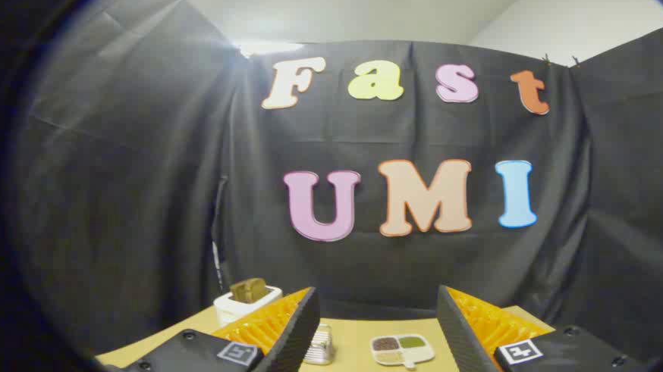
Depth comparison of point <241, 109> and point <441, 210>: the farther is point <241, 109>.
Comparing how far point <274, 54> and point <570, 109> are from the camera, the farther is point <274, 54>.
In terms of distance to the camera, between point <451, 142> and point <245, 214> the larger belongs to point <245, 214>.
The camera sees point <200, 91> at a depth of 92 cm.
In the real scene, point <570, 109> and point <274, 54> are separated by 143 cm, point to point.
